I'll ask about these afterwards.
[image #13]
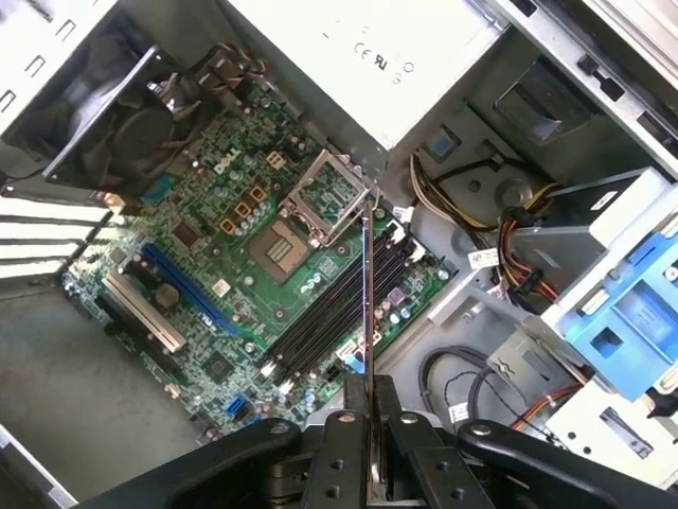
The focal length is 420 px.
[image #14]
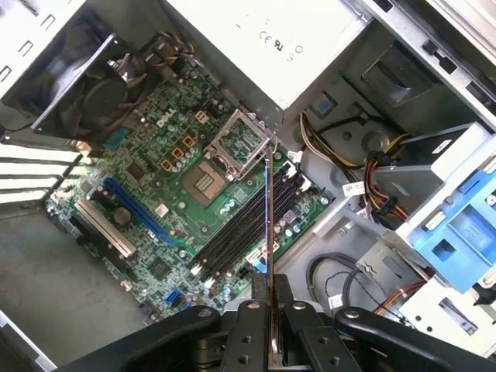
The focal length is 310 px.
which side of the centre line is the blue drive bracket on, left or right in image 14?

right

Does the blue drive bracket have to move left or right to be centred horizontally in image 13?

left

